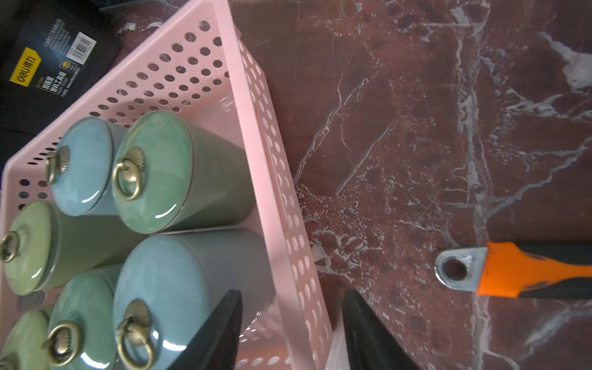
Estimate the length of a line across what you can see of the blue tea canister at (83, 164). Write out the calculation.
Actual size ≈ 7.6 cm
Edge pixels: (78, 215), (89, 117)
Apparent size = √((89 - 78)² + (215 - 117)²) = 99 px
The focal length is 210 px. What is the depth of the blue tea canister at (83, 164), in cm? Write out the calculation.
Distance = focal length × actual size / apparent size = 210 × 7.6 / 99 = 16.1 cm
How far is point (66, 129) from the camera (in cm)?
21.4
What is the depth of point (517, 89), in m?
0.138
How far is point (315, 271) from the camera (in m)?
0.165
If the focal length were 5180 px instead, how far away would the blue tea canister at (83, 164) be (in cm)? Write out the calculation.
Distance = focal length × actual size / apparent size = 5180 × 7.6 / 99 = 397.7 cm
